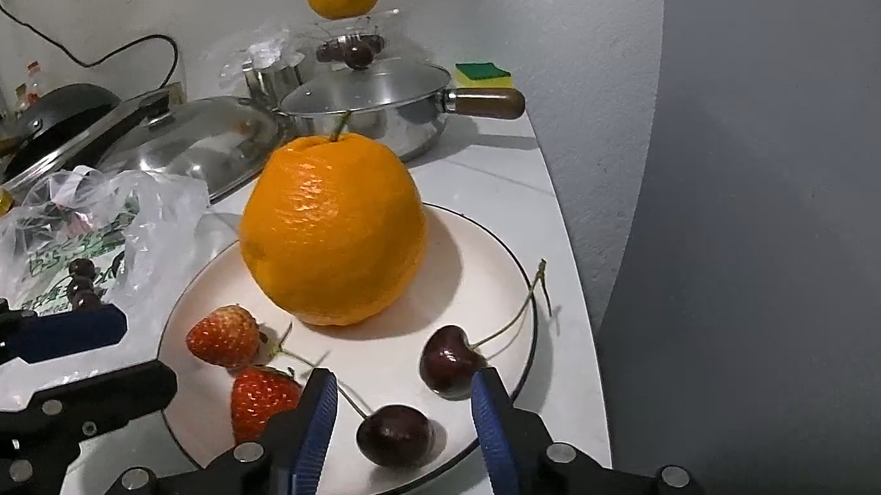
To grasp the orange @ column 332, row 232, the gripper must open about 8.3 cm.
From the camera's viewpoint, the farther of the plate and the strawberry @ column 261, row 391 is the plate.
